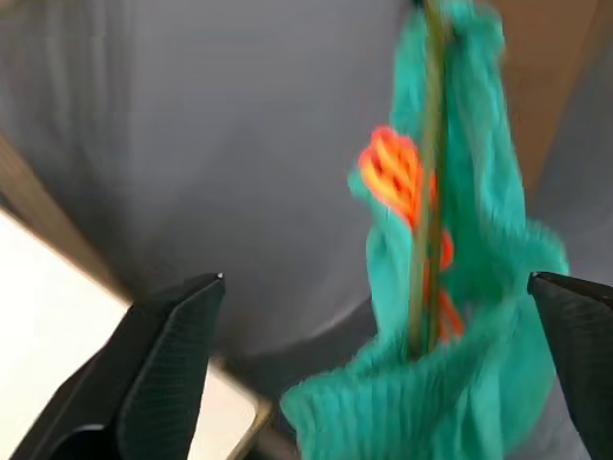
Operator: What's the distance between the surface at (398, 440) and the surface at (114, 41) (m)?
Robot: Around 0.590 meters
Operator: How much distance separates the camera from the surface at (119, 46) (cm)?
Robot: Around 56.9 centimeters
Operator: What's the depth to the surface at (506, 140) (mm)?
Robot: Around 140 millimeters
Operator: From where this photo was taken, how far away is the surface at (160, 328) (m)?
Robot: Around 0.076 meters
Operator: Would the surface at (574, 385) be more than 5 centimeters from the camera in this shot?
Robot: Yes
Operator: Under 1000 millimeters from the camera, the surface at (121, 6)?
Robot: Yes
